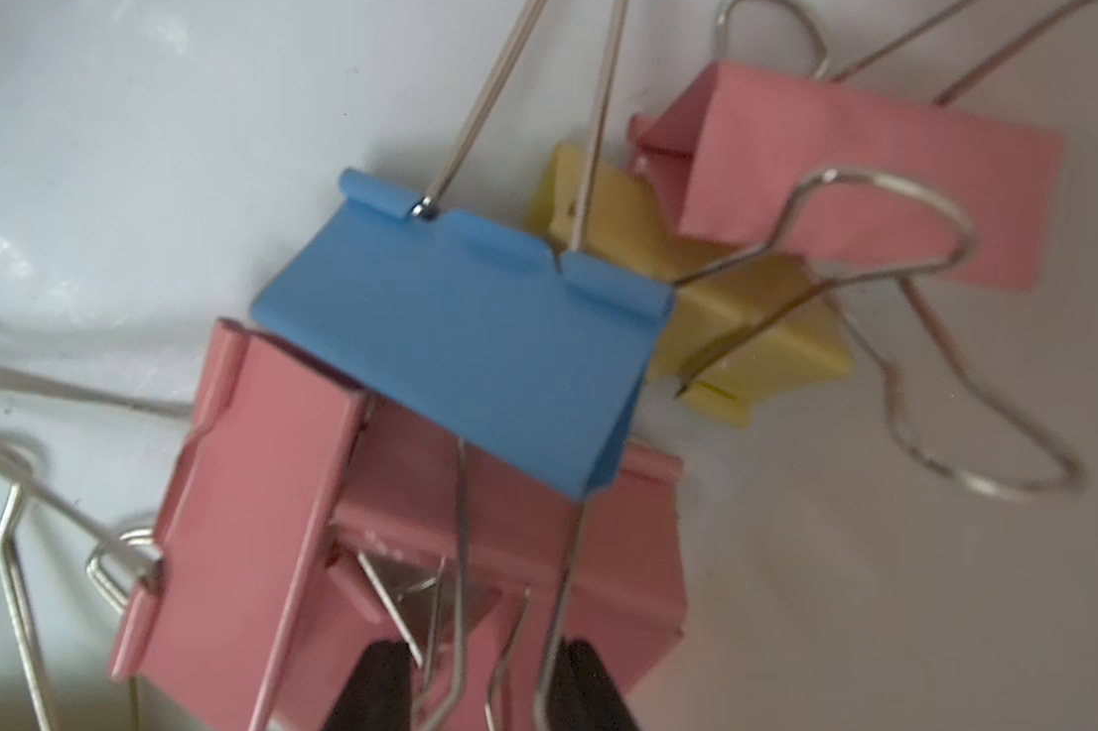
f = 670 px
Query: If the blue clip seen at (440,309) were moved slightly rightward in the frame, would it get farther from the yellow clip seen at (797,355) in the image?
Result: no
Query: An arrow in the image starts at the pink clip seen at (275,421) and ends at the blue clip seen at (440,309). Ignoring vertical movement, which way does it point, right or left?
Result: right
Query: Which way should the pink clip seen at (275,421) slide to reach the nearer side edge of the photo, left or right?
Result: left
